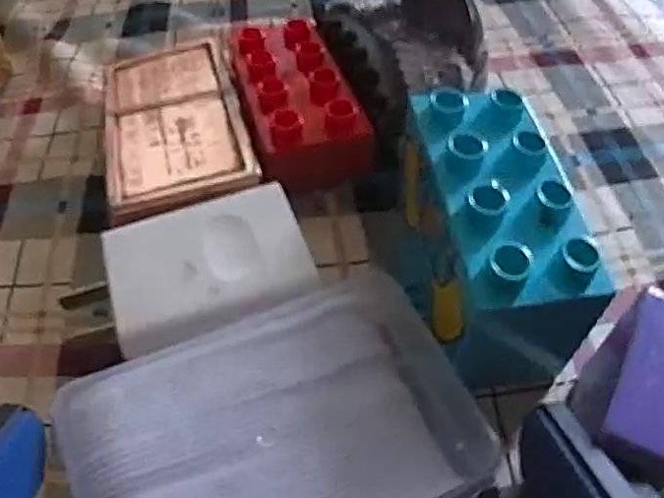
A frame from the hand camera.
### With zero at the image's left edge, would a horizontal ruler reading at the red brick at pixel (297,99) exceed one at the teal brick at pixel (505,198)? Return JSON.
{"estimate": "no"}

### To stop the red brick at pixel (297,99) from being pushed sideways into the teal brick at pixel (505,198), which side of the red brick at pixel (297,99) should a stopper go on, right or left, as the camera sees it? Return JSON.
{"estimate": "right"}

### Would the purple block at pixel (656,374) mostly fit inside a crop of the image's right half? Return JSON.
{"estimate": "yes"}

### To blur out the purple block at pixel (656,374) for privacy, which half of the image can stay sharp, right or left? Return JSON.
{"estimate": "left"}

